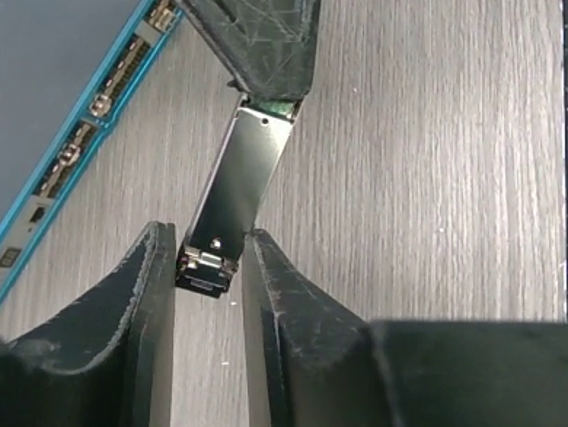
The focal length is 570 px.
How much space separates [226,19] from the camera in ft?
0.37

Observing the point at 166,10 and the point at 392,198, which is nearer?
the point at 392,198

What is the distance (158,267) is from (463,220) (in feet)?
0.77

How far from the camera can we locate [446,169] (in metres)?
0.32

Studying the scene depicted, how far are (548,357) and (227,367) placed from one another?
12.45 inches

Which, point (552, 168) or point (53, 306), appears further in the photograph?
point (53, 306)

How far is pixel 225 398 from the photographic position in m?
0.34

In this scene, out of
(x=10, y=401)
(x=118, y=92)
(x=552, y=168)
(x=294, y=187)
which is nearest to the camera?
(x=10, y=401)

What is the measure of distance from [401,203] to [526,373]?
291mm

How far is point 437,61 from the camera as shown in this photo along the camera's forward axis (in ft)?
1.06

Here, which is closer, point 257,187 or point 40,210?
point 257,187

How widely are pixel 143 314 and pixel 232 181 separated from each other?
0.05m

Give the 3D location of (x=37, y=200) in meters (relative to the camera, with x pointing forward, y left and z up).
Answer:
(0.361, 0.162, 0.008)

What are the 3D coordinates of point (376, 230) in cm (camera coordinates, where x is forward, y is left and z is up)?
(32.3, -5.0, -0.9)

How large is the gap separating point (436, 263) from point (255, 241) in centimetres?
20.5

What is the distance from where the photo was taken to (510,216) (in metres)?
0.30

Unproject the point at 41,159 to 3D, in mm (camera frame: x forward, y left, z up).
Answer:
(343, 152, 34)

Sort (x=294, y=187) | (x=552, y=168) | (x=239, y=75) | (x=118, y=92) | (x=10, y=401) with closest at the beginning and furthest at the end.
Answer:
(x=10, y=401) → (x=239, y=75) → (x=552, y=168) → (x=294, y=187) → (x=118, y=92)

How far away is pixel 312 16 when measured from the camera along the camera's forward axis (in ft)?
0.39

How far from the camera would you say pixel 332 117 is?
1.108 ft

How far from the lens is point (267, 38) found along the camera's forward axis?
0.388 ft

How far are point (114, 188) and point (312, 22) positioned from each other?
11.13 inches

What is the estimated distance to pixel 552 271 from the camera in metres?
0.30
